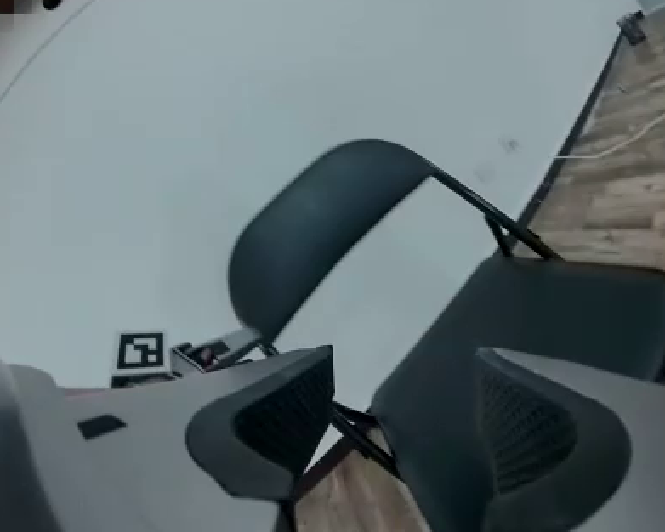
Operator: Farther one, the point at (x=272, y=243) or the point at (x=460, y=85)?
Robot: It's the point at (x=460, y=85).
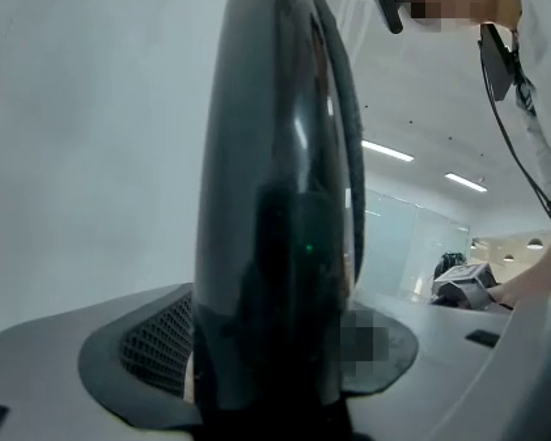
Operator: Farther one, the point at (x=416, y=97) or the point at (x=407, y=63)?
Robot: It's the point at (x=416, y=97).
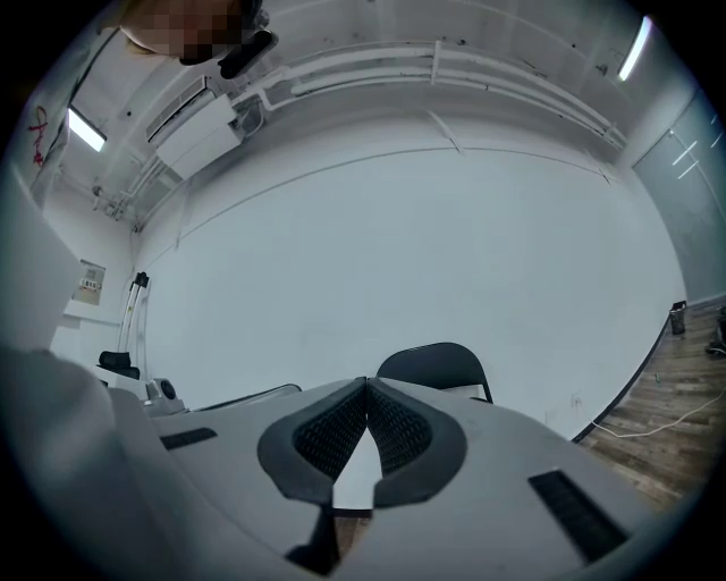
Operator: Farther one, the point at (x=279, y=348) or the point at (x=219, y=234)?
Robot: It's the point at (x=219, y=234).
